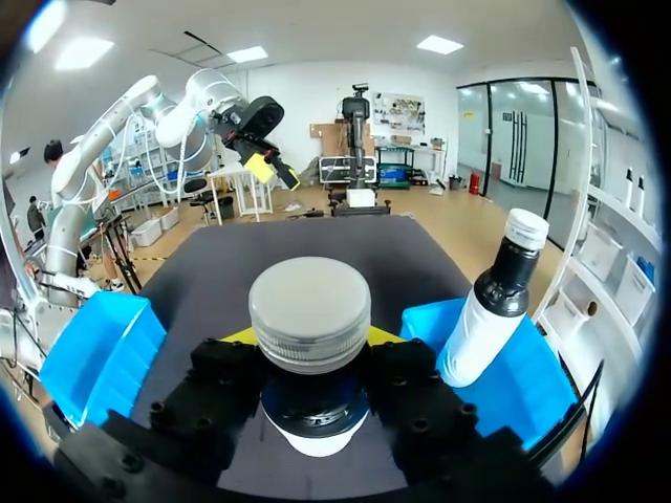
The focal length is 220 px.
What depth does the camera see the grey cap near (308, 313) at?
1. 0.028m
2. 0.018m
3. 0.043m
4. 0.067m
4

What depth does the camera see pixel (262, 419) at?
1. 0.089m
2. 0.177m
2

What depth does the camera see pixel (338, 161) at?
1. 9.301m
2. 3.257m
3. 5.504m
2

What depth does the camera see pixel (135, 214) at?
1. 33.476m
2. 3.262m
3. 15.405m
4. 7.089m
2

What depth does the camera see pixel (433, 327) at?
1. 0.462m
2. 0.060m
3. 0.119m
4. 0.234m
4

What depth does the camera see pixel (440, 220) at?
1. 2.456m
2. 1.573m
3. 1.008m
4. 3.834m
1

